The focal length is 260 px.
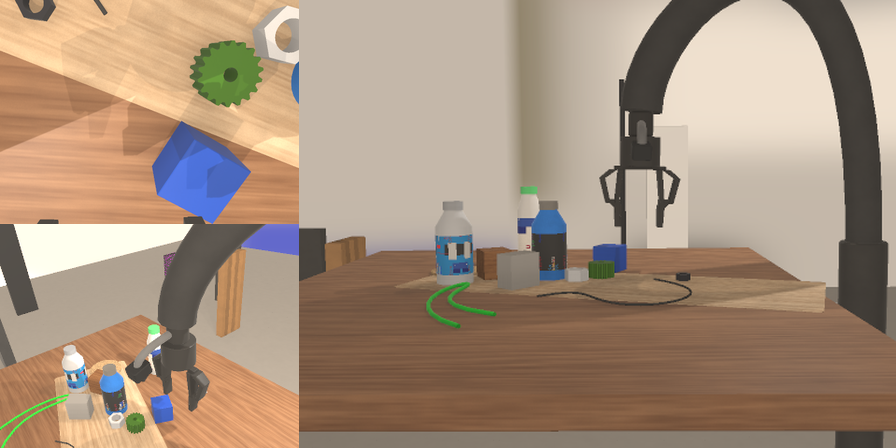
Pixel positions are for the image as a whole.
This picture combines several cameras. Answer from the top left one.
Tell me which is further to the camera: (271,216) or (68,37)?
(271,216)

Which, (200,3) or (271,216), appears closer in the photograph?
(200,3)

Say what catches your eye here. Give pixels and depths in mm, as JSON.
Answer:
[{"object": "gear", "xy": [234, 76], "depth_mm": 167}, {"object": "block", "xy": [197, 173], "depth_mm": 156}, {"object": "nut", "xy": [40, 15], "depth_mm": 158}]

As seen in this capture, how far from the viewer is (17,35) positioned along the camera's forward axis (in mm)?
170

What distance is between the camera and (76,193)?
200 millimetres

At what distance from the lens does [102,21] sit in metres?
0.171

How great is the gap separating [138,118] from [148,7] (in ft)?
0.251

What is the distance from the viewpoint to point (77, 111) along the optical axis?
0.606ft

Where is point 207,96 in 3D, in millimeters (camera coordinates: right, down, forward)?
(37, -10, 165)

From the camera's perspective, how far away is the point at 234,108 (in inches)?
7.55

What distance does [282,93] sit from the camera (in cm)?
19.2

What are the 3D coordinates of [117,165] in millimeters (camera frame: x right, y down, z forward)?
(-25, 41, 196)

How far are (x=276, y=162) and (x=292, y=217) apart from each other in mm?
53

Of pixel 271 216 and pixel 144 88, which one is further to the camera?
pixel 271 216

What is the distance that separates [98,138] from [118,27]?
80 millimetres

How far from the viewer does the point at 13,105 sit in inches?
7.11

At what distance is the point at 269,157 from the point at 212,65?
0.095m

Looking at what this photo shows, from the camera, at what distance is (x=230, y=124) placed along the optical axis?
195mm
